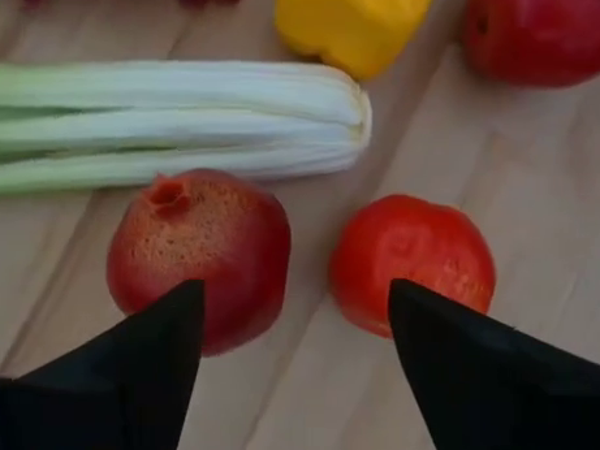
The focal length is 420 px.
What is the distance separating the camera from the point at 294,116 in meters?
0.194

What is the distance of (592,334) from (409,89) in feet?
0.646

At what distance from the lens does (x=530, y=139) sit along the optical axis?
0.275 m

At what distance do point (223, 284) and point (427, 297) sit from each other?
0.261ft

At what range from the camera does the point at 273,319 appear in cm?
18.0

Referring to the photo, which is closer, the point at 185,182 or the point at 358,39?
the point at 185,182

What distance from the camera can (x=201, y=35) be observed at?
22.8 centimetres

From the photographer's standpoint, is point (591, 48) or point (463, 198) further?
point (463, 198)

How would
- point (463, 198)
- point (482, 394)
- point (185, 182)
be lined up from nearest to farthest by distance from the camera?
1. point (482, 394)
2. point (185, 182)
3. point (463, 198)

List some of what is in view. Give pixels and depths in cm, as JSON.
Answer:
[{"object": "tomato", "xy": [410, 260], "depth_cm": 18.1}, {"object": "pomegranate", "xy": [199, 254], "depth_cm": 14.9}]

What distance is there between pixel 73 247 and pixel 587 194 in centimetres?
31.3

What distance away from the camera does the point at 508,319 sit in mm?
270

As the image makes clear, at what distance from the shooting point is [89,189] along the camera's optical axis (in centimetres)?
21.2

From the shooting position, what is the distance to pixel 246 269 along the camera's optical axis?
0.155 meters

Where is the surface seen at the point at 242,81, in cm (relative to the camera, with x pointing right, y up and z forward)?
(-2.7, 6.6, 19.1)

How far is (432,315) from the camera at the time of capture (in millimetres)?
86

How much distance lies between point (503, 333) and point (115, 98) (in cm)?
17.9

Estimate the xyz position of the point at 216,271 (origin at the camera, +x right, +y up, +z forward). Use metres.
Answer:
(-0.030, -0.017, 0.150)
